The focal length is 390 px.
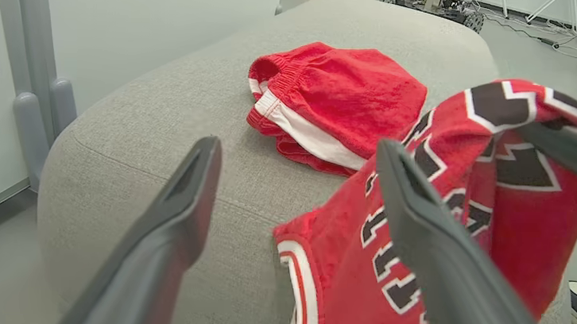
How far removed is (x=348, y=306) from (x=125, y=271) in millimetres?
149

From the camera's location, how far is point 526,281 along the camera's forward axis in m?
0.189

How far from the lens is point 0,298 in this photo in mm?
575

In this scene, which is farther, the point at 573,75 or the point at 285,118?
the point at 573,75

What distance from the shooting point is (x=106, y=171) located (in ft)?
1.237

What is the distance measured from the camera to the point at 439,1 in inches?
91.61

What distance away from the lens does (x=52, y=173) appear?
40.4cm

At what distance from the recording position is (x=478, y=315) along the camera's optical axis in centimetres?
6.3

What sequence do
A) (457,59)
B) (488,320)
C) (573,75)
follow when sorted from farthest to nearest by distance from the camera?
(573,75) > (457,59) > (488,320)

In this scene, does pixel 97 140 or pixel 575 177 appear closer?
pixel 575 177

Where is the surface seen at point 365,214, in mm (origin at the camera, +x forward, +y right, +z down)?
(205, 40, 26)

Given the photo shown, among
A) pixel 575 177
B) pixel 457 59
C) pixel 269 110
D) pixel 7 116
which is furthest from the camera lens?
pixel 457 59

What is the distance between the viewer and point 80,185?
38.4 centimetres

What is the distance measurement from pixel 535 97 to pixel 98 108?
0.422m

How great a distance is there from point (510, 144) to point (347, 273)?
0.323ft

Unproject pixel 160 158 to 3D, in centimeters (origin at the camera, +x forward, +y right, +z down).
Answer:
(37.5, -12.2, -0.4)

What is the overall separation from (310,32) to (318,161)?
0.403 m

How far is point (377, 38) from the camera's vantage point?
0.720m

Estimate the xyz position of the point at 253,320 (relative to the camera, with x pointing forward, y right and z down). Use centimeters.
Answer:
(35.5, -3.0, 13.9)

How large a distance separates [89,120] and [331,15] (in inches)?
23.10

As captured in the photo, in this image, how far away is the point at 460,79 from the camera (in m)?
0.626

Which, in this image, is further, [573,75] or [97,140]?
[573,75]

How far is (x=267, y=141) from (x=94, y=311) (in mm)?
331
